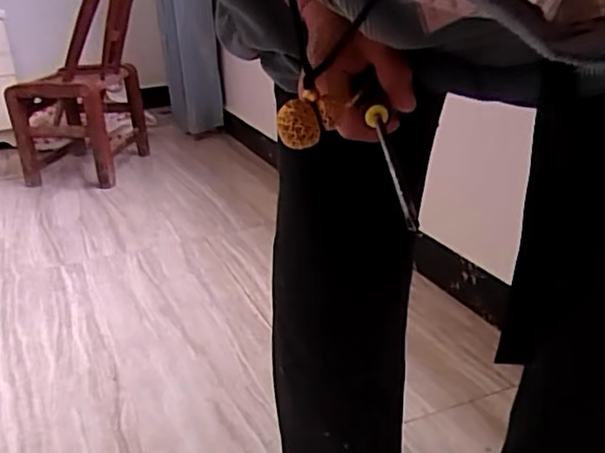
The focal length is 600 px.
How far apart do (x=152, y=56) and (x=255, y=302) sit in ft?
4.887

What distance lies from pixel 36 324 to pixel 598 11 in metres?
1.076

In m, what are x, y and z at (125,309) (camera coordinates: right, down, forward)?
(-0.344, 0.163, 1.145)

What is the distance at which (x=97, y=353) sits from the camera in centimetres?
101.3

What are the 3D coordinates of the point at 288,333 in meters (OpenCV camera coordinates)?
(-0.015, 0.107, 0.591)

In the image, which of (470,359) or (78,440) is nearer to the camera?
(78,440)

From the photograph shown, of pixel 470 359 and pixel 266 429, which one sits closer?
pixel 266 429

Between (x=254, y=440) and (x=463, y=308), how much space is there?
477mm

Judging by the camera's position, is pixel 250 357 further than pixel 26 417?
Yes

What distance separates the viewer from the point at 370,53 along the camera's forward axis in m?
0.442

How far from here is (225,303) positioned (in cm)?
116.5

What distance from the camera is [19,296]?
1193 millimetres

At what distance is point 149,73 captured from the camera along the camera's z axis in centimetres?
236.0

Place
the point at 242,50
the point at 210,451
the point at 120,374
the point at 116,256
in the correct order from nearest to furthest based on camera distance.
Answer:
1. the point at 242,50
2. the point at 210,451
3. the point at 120,374
4. the point at 116,256

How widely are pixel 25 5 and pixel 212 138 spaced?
759 mm

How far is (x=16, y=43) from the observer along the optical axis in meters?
2.011

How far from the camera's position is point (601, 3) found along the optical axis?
0.275 m

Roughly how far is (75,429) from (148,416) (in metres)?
0.107

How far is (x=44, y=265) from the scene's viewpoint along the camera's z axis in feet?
4.274

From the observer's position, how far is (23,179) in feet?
5.836

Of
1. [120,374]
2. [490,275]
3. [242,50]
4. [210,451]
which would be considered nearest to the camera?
[242,50]

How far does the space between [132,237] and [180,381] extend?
0.579 m

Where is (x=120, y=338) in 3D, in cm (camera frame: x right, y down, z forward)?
(-32.9, 20.3, 105.6)
